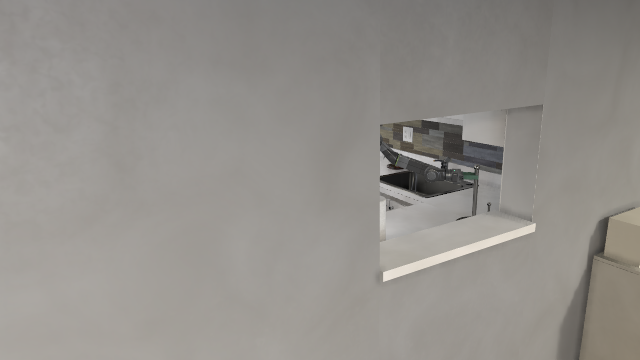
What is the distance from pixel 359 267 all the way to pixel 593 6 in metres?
1.52

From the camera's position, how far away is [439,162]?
3.49 meters

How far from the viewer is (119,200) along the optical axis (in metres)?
1.13

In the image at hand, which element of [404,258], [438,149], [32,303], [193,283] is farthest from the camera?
[438,149]

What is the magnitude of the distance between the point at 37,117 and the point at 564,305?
247.7cm

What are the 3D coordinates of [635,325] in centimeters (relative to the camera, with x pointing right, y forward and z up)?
(157.7, 222.4, -72.7)

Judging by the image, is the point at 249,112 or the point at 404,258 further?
the point at 404,258

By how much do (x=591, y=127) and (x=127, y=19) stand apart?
6.709 ft

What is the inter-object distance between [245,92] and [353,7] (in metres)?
0.43

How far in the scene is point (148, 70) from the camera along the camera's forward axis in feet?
3.60

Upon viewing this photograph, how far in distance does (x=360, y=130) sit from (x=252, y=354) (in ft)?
2.63

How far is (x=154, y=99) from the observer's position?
1118mm

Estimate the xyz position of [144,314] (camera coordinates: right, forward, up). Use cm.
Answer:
(-48.3, 122.3, -37.0)

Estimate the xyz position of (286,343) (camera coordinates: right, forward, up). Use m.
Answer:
(-0.112, 1.487, -0.546)

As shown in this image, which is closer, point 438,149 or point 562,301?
point 562,301

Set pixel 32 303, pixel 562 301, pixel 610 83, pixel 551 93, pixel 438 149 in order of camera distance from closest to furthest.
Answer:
pixel 32 303 → pixel 551 93 → pixel 610 83 → pixel 562 301 → pixel 438 149

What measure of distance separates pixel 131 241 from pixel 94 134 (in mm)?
291

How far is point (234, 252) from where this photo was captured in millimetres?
1319

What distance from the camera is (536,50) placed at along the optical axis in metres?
1.80

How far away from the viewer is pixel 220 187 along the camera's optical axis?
4.114 feet

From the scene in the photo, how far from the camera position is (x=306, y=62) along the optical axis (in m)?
1.30

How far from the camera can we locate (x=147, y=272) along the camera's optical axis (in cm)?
120.2

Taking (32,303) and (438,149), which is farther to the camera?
(438,149)
